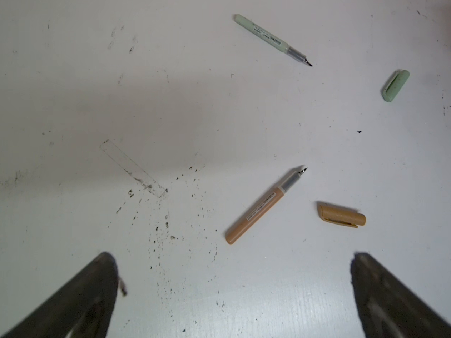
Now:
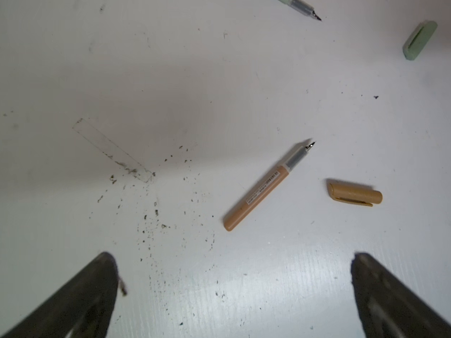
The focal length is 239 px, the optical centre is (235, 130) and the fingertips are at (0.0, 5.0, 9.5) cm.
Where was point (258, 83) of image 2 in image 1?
[259, 116]
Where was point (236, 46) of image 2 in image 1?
[240, 85]
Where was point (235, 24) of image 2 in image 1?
[240, 67]
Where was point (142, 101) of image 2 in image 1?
[160, 127]
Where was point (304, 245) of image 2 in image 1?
[297, 261]
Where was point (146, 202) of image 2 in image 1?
[158, 215]
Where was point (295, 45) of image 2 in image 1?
[290, 86]
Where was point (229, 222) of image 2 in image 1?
[231, 236]
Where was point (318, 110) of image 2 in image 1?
[309, 141]
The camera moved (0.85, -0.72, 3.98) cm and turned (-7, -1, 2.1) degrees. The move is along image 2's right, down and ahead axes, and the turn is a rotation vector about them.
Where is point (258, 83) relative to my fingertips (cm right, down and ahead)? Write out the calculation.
Match in image 1: (259, 116)
Lens distortion: small
With the camera's turn undone = (259, 116) rotated by (7, 1, -2.1) degrees = (263, 85)
Parallax in x = 263 − 258 = 5 px, too small to triangulate
Estimated depth ≈ 25.6 cm
Right of the camera ≈ 2.5 cm
Down from the camera ≈ -4.8 cm
From the fingertips = (right, down, depth) − fingertips = (2.5, -4.8, 25.6) − (0.0, 5.0, 9.5) = (2.5, -9.8, 16.1) cm
If I closed now, would that point be between the fingertips? no
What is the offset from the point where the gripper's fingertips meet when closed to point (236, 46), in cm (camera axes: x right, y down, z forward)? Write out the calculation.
Match in image 1: (240, 85)
Lens distortion: small
With the camera's turn undone = (240, 85) rotated by (7, 1, -2.1) degrees = (242, 54)
Parallax in y = 54 − 46 = 8 px, too small to triangulate
Estimated depth ≈ 25.8 cm
Right of the camera ≈ 0.1 cm
Down from the camera ≈ -8.5 cm
From the fingertips = (right, down, depth) − fingertips = (0.1, -8.5, 25.8) − (0.0, 5.0, 9.5) = (0.1, -13.5, 16.3) cm
If I closed now, would that point be between the fingertips? no
